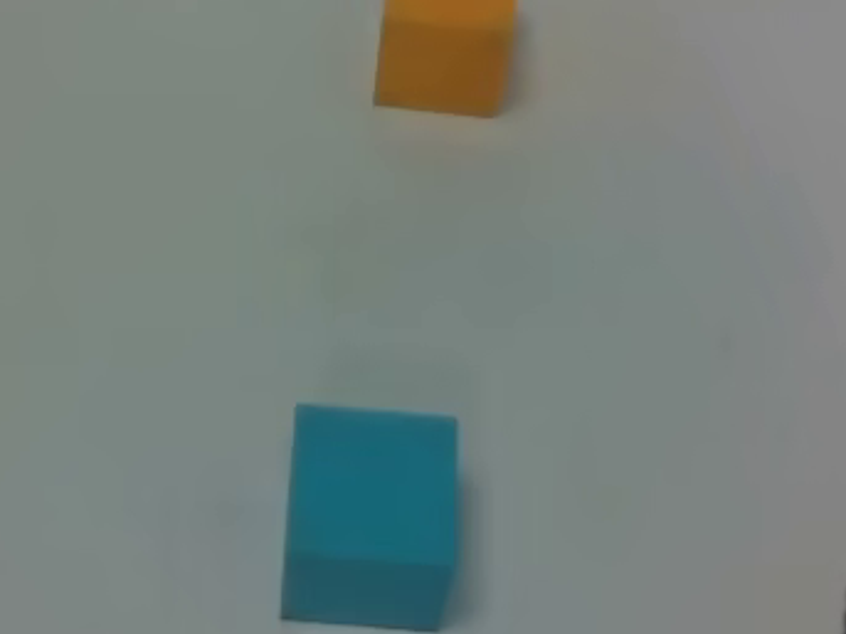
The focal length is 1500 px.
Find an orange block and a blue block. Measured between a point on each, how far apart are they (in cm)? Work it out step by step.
Orange block: pixel (447, 20), depth: about 46.2 cm
Blue block: pixel (373, 514), depth: about 36.1 cm
Offset across the image: about 14.0 cm
Depth offset = 46.2 - 36.1 = 10.1 cm
Straight-line distance = sqrt(offset across the image^2 + depth offset^2) = sqrt(14.0^2 + 10.1^2) = 17.3 cm
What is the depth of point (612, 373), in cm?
43.2
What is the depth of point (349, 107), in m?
0.496
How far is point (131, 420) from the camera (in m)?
0.421
